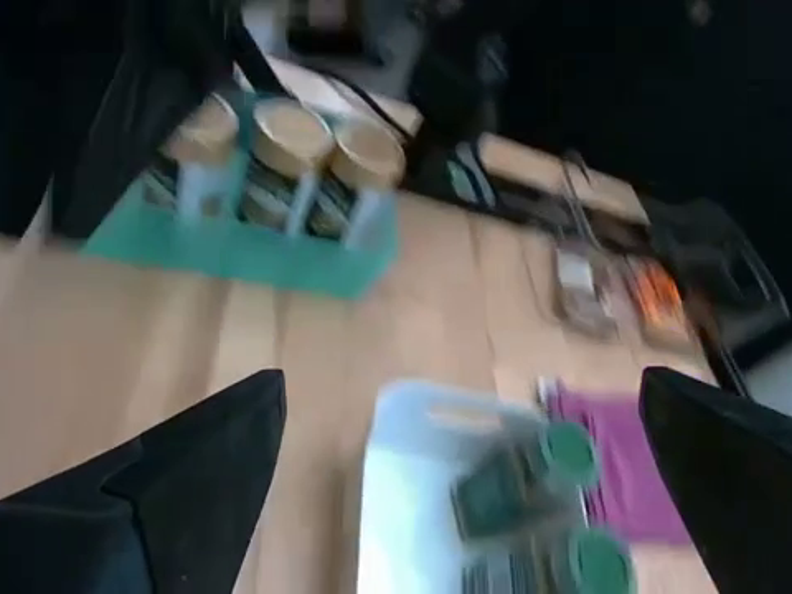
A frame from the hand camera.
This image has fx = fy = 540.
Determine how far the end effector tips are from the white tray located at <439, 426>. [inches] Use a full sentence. Measured at the fingertips, my distance to the white tray located at <439, 426> is 10.5 in.
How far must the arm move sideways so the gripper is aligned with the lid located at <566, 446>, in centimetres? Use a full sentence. The TCP must translate sideways to align with the lid located at <566, 446>, by 8.2 cm right.
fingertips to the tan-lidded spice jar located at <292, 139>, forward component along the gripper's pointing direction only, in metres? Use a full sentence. Looking down the gripper's axis, the fingertips are behind the tan-lidded spice jar located at <292, 139> by 0.304 m.
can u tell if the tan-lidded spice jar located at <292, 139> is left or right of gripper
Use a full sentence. From the hand's current position, the tan-lidded spice jar located at <292, 139> is to the left.
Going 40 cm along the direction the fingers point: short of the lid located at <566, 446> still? Nope.
